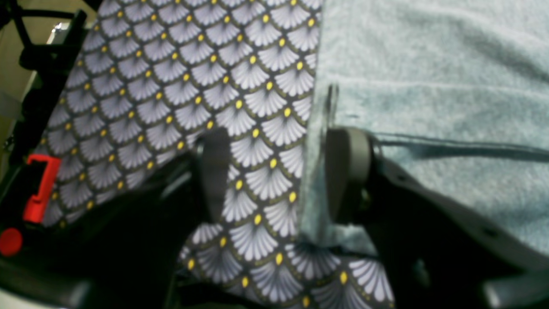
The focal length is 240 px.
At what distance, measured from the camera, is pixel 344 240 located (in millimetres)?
136

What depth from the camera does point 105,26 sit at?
0.235 meters

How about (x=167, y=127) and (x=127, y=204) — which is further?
(x=167, y=127)

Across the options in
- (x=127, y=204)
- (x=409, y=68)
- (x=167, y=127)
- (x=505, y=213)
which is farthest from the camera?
(x=167, y=127)

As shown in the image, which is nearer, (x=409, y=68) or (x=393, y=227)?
(x=393, y=227)

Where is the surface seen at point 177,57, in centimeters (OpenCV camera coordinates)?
(-8.6, -8.6, 21.1)

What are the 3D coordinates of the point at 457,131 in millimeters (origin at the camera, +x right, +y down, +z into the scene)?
(105, -13, 132)

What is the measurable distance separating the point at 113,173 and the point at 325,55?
191 millimetres

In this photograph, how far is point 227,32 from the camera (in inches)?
8.14

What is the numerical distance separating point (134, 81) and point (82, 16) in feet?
3.350

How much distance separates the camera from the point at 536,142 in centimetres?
12.6

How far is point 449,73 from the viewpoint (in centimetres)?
15.3

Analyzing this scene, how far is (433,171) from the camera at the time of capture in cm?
13.3

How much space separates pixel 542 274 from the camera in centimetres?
4.2

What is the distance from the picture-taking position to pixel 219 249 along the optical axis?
0.516 feet

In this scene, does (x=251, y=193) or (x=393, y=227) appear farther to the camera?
(x=251, y=193)

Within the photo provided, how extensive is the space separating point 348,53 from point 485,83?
0.089 m

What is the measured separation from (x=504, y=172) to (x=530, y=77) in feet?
0.225

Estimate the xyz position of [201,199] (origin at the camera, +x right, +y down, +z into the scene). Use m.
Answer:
(-0.028, 0.017, 0.090)

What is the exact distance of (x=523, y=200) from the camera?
0.390 ft

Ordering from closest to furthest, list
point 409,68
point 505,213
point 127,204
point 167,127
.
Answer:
1. point 127,204
2. point 505,213
3. point 409,68
4. point 167,127

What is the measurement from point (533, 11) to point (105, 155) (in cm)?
33.5
